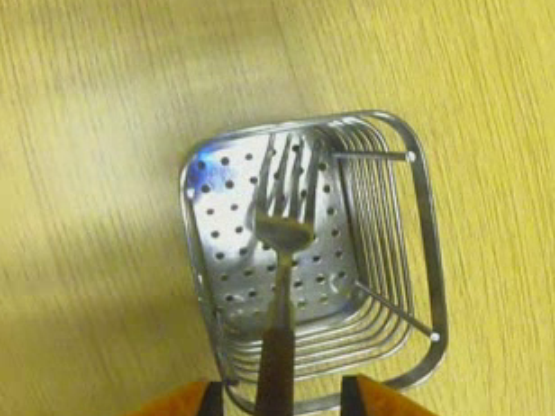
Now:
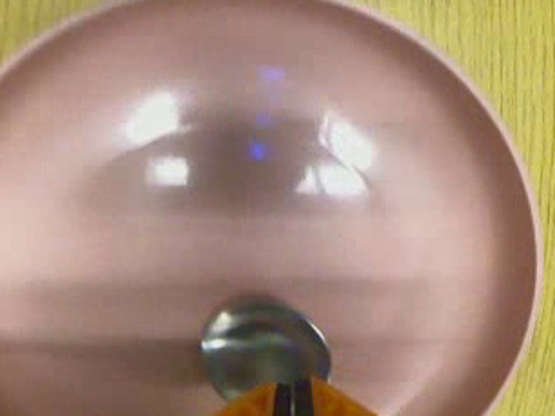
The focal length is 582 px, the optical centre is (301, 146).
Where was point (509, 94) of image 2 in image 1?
out of view
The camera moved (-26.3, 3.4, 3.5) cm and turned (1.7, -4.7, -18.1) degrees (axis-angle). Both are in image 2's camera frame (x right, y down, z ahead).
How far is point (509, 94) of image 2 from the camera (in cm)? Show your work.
Same point in image 1: out of view, so can't triangulate
Depth ≈ 20.7 cm
